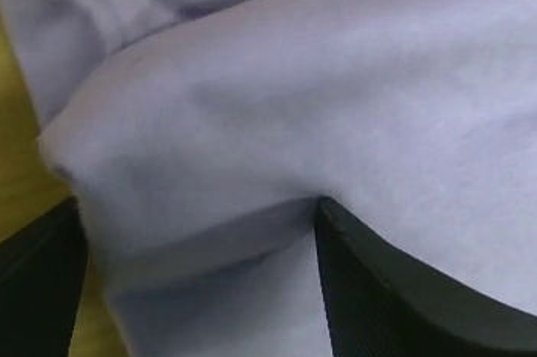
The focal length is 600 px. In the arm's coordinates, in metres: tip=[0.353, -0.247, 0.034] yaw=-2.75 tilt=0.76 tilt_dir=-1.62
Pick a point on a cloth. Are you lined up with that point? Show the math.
Cloth: at (482, 71)
Spot straight below the gripper: (198, 212)
Offset right in the image ~ 0.082 m
Offset up in the image ~ 0.032 m
Image right, in the arm's axes = (cos(yaw), sin(yaw)) = (cos(-2.75), sin(-2.75)) = (-0.924, -0.382)
Image up, in the arm's axes = (-sin(yaw), cos(yaw)) = (0.382, -0.924)
Move = offset right * image right + offset up * image up = 0.082 * (-0.924, -0.382) + 0.032 * (0.382, -0.924) = (-0.064, -0.061) m
Goal = tip + move = (0.353, -0.247) + (-0.064, -0.061) = (0.289, -0.308) m
Length of the move = sqrt((-0.064)**2 + (-0.061)**2) = 0.088 m
Lined up (within 0.02 m)? 0.088 >= 0.02, so no
